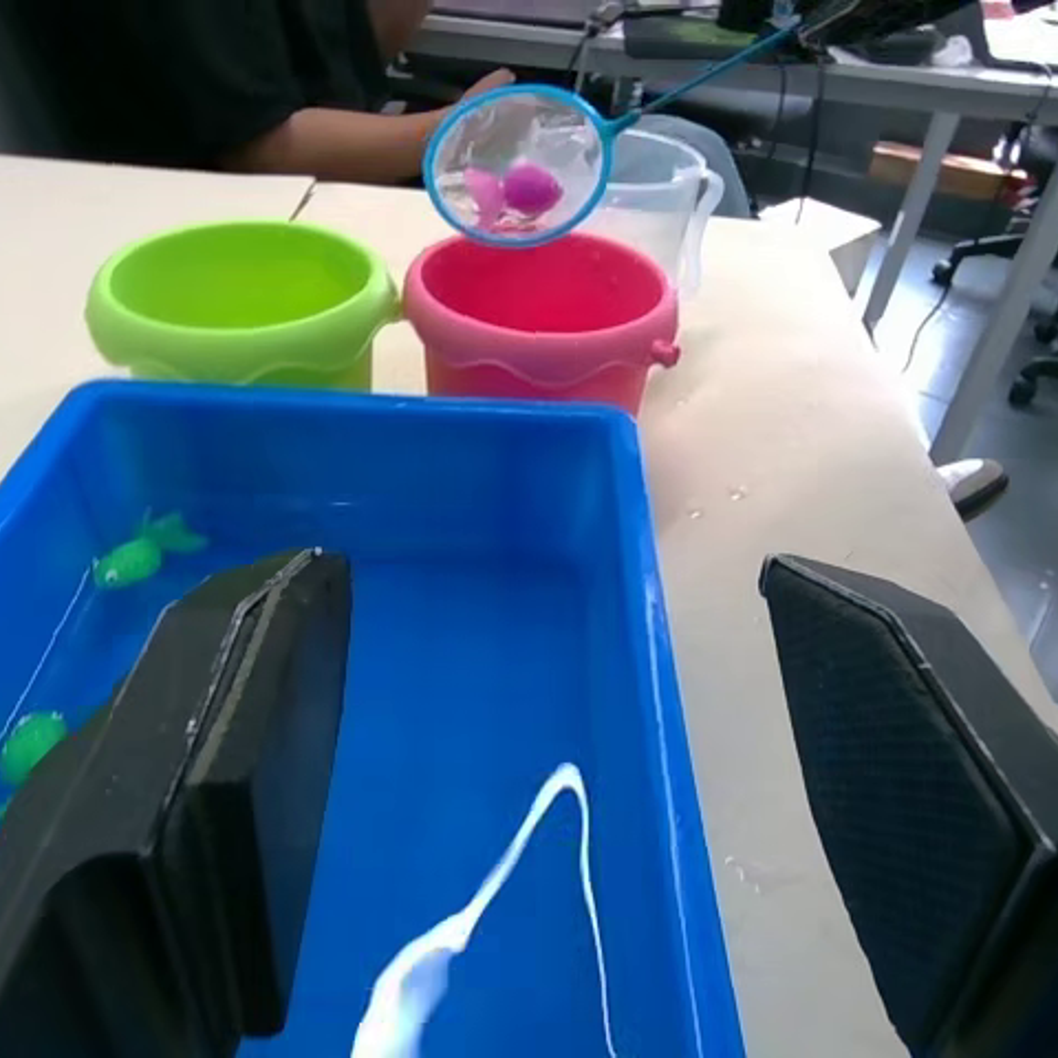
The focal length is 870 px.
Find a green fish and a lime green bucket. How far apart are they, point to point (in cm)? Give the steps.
Green fish: pixel (135, 560), depth ~ 30.9 cm
Lime green bucket: pixel (166, 285), depth ~ 38.5 cm
Offset in the image plane ~ 12.2 cm
Depth offset = 38.5 - 30.9 = 7.6 cm
Total distance = sqrt(offset in the image plane**2 + depth offset**2) = sqrt(12.2**2 + 7.6**2) = 14.4 cm
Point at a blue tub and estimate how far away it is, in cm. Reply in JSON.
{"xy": [567, 660], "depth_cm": 29.4}
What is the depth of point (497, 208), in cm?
36.9
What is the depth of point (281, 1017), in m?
0.07
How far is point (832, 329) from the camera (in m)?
0.56
